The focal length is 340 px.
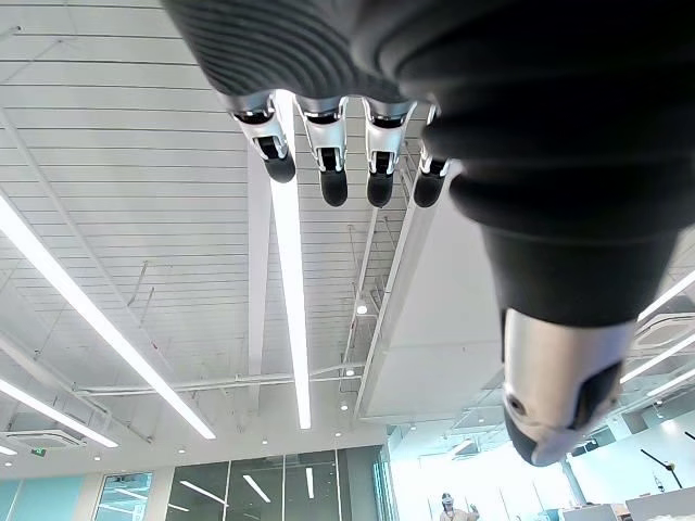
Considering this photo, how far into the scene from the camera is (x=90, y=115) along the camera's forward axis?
6.526 ft

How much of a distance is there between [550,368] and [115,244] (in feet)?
10.380

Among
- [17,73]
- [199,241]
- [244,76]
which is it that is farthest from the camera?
[199,241]

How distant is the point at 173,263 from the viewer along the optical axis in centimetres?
278.9

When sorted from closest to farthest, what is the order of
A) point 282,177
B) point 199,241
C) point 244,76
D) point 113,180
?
1. point 244,76
2. point 282,177
3. point 113,180
4. point 199,241

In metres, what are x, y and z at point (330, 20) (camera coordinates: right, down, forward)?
(-0.004, -0.049, 0.065)

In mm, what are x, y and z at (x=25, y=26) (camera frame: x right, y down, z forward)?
(-1652, -1272, 1668)

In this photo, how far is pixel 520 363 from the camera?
0.074 metres

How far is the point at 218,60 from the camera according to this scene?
7.9 centimetres

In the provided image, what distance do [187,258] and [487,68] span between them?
306.1 cm

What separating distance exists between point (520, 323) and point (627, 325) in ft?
0.057

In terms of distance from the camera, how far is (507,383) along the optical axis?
8.2 cm

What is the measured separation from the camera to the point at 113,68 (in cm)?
184.9

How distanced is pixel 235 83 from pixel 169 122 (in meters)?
2.429

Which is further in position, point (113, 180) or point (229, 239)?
point (229, 239)

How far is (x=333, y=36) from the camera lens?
7.1cm

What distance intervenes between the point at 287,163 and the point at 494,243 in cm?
12.4

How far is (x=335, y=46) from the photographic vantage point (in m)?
0.073

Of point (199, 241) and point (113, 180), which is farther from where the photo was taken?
point (199, 241)

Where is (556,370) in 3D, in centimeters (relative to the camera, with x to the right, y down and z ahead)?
(4.1, 1.9, 6.9)

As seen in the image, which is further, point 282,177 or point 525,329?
point 282,177

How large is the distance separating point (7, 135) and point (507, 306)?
2952 millimetres

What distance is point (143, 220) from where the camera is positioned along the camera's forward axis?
2499 mm
